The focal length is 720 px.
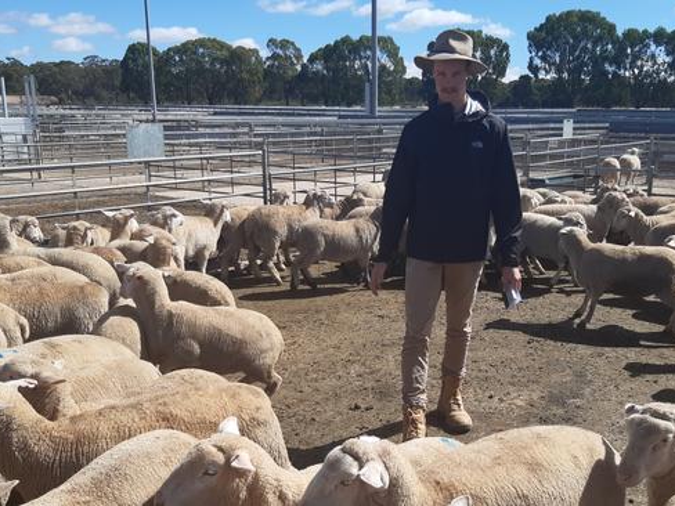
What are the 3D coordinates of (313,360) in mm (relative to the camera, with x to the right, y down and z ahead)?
(-229, 1018, 6810)

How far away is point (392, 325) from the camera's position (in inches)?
309

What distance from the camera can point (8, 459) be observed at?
363 cm

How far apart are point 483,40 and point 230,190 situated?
181 ft

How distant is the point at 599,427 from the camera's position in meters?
5.15

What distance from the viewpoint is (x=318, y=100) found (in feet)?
250

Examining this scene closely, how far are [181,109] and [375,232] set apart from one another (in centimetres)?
5021

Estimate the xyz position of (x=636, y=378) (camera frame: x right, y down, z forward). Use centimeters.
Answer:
(261, 109, 618)

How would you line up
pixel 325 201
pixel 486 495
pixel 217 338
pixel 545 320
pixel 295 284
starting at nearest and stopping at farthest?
pixel 486 495 → pixel 217 338 → pixel 545 320 → pixel 295 284 → pixel 325 201

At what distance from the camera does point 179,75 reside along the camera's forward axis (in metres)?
77.7

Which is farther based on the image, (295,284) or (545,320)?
(295,284)

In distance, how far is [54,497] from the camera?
2.98m

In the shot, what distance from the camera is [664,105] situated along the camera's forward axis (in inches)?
2261

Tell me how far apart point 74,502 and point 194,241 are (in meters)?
7.17

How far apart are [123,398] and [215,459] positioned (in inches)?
51.9

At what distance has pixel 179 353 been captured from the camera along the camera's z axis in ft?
18.6

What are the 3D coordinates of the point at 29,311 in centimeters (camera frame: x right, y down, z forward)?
(-255, 49, 600)

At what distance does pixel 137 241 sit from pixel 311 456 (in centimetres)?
474

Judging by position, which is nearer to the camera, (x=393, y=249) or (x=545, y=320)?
(x=393, y=249)

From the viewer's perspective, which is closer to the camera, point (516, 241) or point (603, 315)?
point (516, 241)

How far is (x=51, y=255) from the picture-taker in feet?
24.9

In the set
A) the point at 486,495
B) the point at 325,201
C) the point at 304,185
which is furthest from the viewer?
the point at 304,185

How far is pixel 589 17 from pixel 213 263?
65409 millimetres
